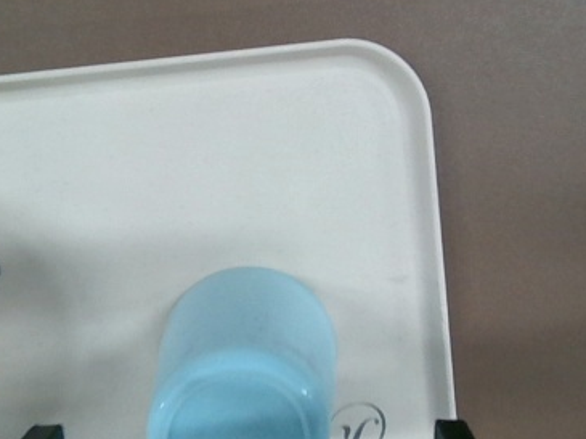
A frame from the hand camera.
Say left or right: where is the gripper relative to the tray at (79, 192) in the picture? right
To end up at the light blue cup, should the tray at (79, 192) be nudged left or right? right
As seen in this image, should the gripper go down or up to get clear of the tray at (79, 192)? down
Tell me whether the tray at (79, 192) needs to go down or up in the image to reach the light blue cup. down
